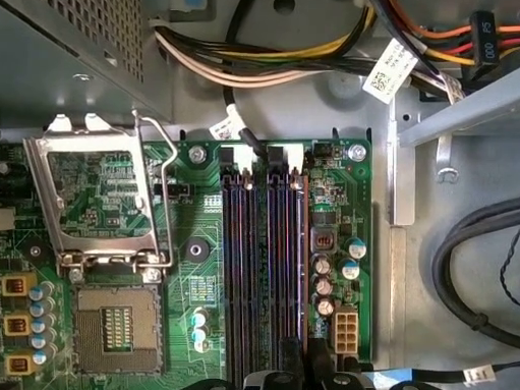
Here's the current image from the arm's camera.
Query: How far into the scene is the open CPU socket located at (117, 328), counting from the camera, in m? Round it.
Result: approximately 0.19m
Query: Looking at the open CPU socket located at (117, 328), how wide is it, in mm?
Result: approximately 39mm
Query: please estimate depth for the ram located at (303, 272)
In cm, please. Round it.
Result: approximately 17cm
